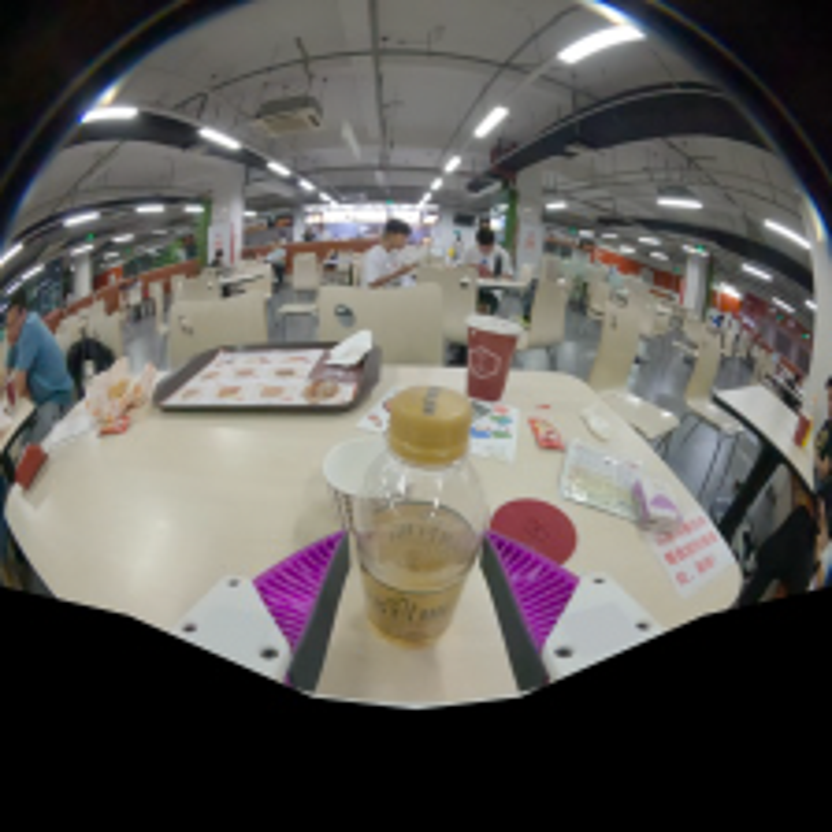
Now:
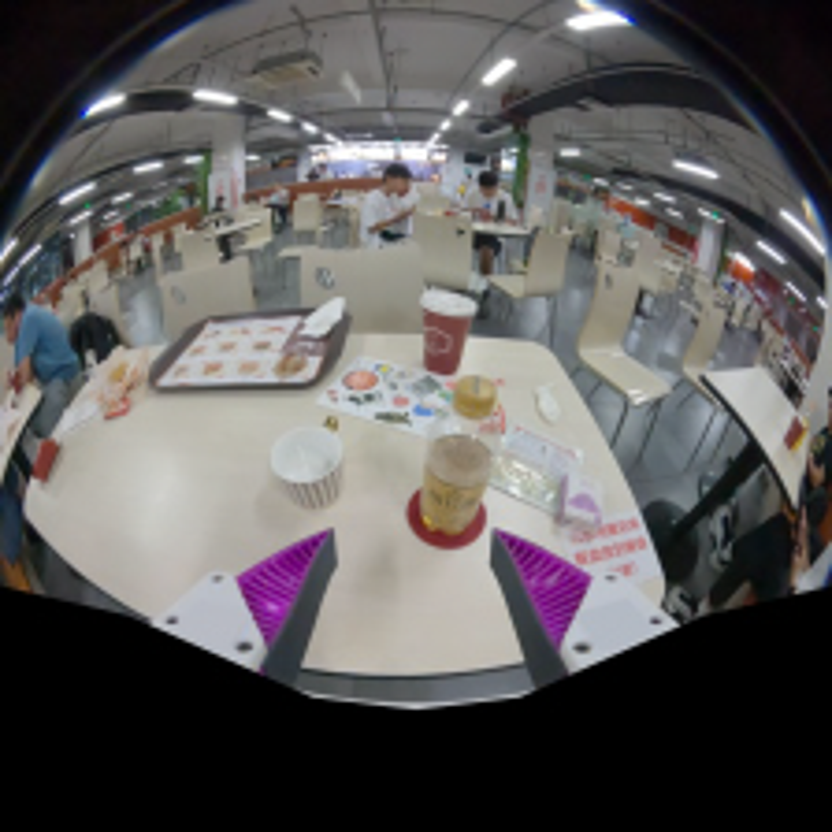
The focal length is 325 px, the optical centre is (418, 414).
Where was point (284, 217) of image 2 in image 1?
[280, 277]
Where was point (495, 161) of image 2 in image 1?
[484, 221]
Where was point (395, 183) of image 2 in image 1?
[395, 239]
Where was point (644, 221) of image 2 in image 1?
[629, 268]
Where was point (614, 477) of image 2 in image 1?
[673, 482]
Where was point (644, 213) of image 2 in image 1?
[629, 261]
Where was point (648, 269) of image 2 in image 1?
[642, 312]
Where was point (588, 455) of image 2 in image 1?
[646, 465]
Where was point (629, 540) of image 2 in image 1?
[703, 536]
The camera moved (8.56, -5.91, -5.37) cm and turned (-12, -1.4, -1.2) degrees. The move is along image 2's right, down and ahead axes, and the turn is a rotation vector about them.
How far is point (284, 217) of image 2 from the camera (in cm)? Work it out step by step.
Same point in image 1: (280, 277)
Lens distortion: too large to triangulate
Depth ≈ 531.6 cm
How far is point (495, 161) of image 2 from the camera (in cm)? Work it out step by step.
Same point in image 1: (484, 221)
Lens distortion: too large to triangulate
Depth ≈ 543.9 cm
